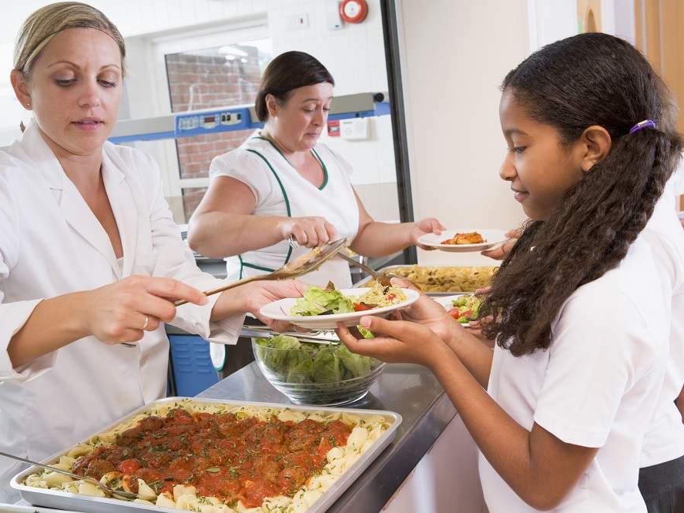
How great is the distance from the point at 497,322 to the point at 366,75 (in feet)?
10.2

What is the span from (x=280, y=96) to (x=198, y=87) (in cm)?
298

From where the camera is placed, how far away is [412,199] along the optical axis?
363 cm

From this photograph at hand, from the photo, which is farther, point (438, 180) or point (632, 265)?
point (438, 180)

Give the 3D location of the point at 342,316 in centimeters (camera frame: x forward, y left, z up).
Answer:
(120, 0, -11)

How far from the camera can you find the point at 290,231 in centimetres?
202

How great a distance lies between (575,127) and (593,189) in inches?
4.3

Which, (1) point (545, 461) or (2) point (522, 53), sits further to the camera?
(2) point (522, 53)

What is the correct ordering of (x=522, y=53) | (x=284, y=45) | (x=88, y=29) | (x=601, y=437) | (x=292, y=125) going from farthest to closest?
(x=284, y=45)
(x=522, y=53)
(x=292, y=125)
(x=88, y=29)
(x=601, y=437)

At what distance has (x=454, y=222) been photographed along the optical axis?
3.58m

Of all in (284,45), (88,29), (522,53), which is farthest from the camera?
(284,45)

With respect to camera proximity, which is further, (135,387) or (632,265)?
(135,387)

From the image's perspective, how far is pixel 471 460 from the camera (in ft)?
5.93

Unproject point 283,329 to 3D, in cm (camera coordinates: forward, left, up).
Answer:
(147, 13, -16)

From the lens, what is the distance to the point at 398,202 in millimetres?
3669

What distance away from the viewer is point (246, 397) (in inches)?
64.3

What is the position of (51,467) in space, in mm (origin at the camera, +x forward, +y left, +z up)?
(1147, 505, -367)

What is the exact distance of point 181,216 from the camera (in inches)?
194

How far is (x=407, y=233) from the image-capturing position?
2.66m

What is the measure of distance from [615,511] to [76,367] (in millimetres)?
1137

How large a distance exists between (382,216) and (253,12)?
1708 mm

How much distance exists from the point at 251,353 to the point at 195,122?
146 centimetres

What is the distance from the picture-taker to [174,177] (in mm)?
5249
